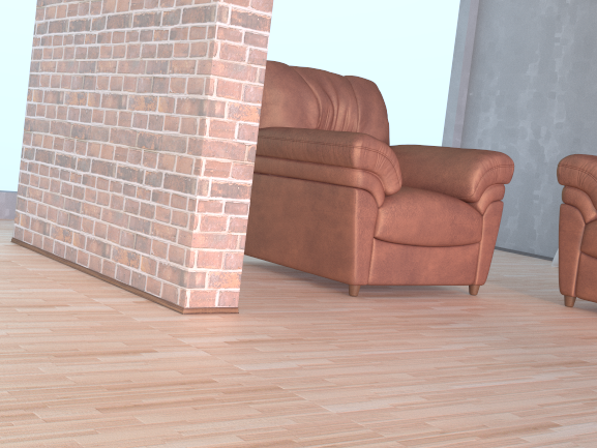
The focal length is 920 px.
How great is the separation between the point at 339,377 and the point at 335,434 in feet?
1.50

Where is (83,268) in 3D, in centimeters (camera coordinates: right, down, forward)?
(-79, 16, 332)

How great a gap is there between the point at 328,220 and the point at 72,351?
1.58 meters

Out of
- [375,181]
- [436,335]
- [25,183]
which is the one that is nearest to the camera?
[436,335]

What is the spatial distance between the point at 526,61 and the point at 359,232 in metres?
3.34

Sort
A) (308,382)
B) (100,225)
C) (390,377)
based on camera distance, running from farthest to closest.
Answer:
(100,225)
(390,377)
(308,382)

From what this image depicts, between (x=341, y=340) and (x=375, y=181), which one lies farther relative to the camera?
(x=375, y=181)

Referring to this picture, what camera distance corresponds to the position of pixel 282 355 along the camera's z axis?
2.41m

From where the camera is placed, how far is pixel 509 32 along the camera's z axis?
6449 mm

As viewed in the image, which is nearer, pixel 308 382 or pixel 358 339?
pixel 308 382

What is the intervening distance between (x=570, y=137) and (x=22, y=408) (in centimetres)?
498

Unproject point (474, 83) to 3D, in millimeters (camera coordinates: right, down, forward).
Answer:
(1263, -1015, 6673)

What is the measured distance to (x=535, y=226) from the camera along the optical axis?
20.4 feet

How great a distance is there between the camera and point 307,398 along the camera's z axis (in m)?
2.03

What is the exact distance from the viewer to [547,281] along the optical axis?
4.87 meters

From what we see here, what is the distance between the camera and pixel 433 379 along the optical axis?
7.77 feet

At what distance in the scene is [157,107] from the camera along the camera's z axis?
296 centimetres

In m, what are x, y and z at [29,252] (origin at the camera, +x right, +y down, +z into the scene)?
(-1.08, 0.12, 3.62)

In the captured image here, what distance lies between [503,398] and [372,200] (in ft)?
4.47

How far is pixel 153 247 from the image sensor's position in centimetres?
294

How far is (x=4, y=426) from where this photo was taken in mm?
1588

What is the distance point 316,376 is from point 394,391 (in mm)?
192
